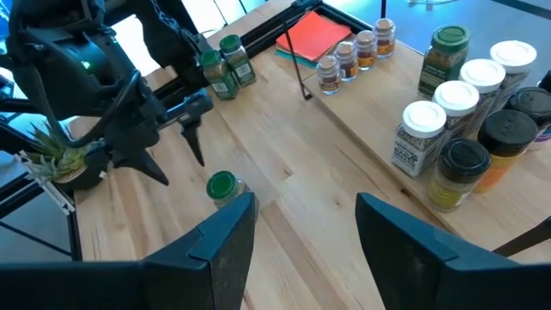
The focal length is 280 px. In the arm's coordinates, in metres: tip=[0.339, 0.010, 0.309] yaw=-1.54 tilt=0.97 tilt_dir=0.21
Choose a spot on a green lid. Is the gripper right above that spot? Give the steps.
Green lid: pixel (450, 35)
Going straight down, the gripper lands at: (352, 299)
Offset right in the image ≈ 0.175 m
Offset up in the image ≈ 0.288 m
Image right, in the arm's axes = (cos(yaw), sin(yaw)) = (cos(-1.54), sin(-1.54)) = (0.031, -1.000)
Image up, in the arm's axes = (-sin(yaw), cos(yaw)) = (1.000, 0.031)
Move = offset right × image right + offset up × image up = 0.175 × (0.031, -1.000) + 0.288 × (1.000, 0.031) = (0.293, -0.166) m
Goal = tip + move = (0.339, 0.010) + (0.293, -0.166) = (0.632, -0.156) m
Length of the move = √(0.293² + (-0.166)²) = 0.337 m
Lined up (within 0.02 m)? 0.337 ≥ 0.02, so no
